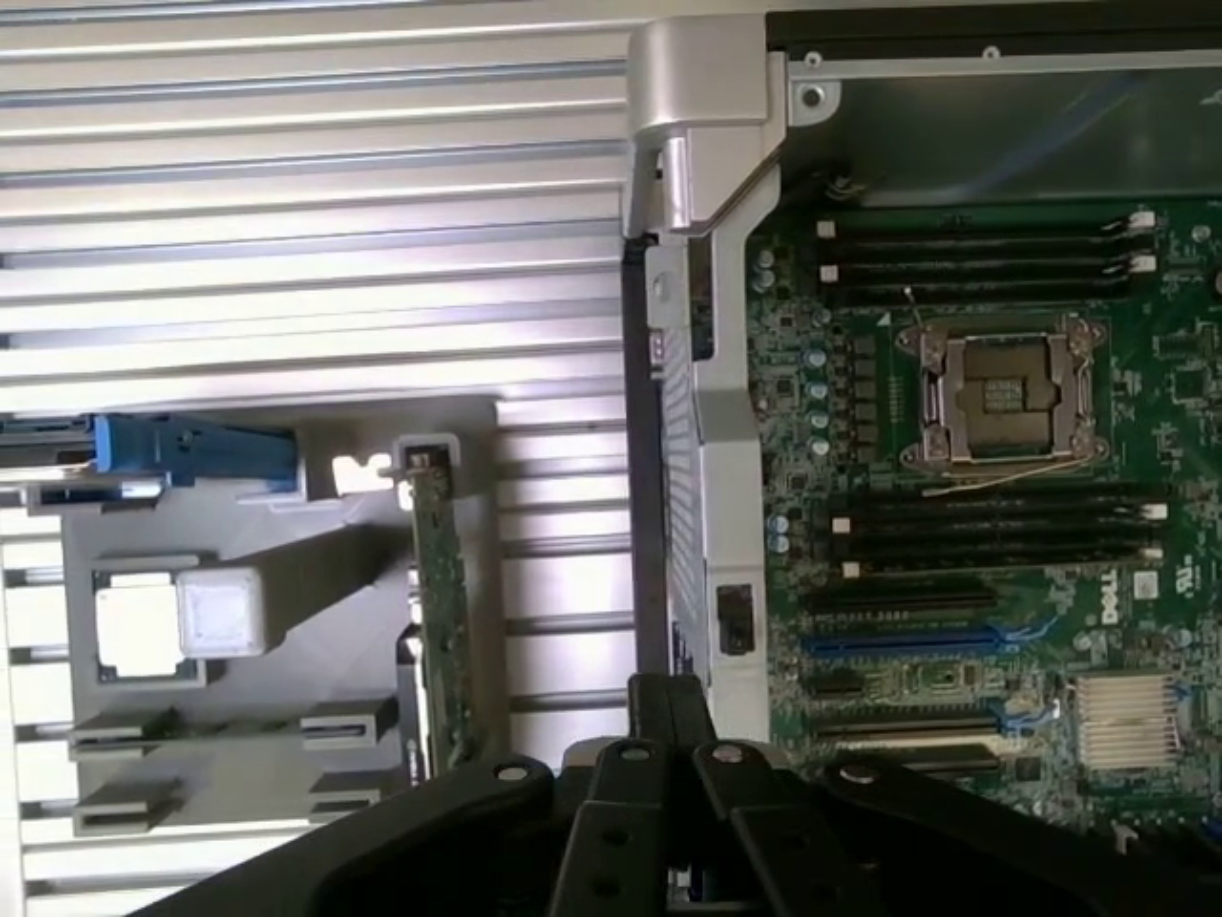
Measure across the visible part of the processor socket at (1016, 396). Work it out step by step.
True size ≈ 8.1 cm
Edge pixels: (921, 399), (1090, 394)
Size in the image = sqrt((1090 - 921)^2 + (399 - 394)^2) = 169 px
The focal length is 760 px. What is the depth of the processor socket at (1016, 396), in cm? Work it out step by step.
Depth = focal length * true size / size in the image = 760 * 8.1 / 169 = 36.4 cm
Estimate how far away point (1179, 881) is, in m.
0.082
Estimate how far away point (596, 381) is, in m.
0.379
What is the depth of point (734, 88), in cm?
20.7
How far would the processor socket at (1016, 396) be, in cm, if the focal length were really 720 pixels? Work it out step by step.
Depth = focal length * true size / size in the image = 720 * 8.1 / 169 = 34.5 cm
